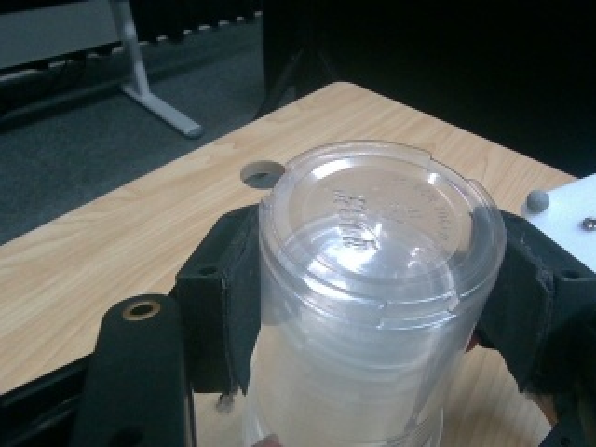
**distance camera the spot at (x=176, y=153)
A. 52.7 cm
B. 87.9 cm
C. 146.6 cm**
C

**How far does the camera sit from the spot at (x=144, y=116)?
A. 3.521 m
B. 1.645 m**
B

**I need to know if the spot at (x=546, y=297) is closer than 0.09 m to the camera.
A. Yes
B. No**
A

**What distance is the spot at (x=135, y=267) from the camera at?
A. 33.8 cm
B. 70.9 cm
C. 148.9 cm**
A

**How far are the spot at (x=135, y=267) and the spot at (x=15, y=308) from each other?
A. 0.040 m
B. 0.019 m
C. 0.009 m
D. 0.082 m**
D

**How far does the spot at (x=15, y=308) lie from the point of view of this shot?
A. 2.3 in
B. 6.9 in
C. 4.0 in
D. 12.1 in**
D

